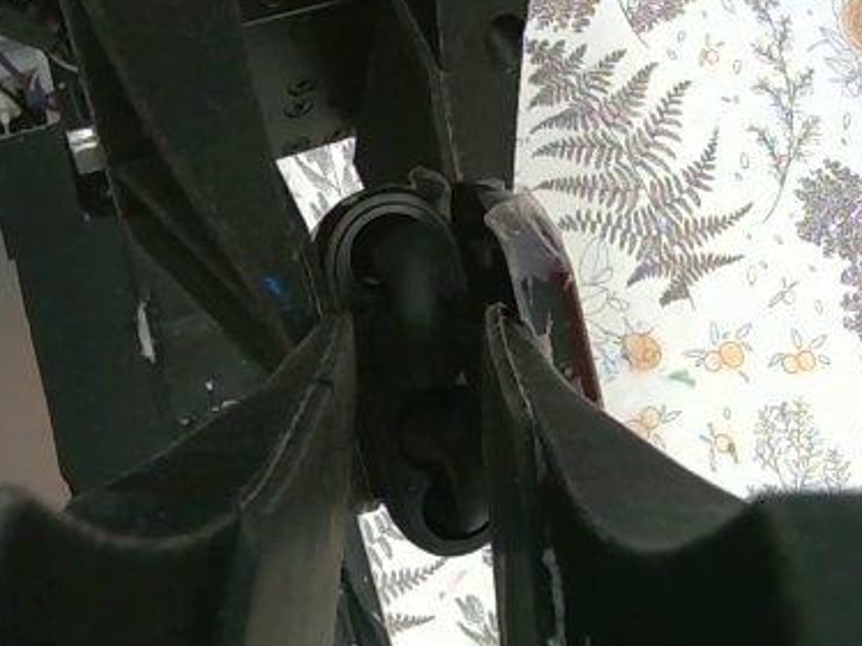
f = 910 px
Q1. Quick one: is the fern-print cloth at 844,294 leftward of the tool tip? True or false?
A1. False.

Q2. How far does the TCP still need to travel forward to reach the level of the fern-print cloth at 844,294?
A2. Approximately 7.1 in.

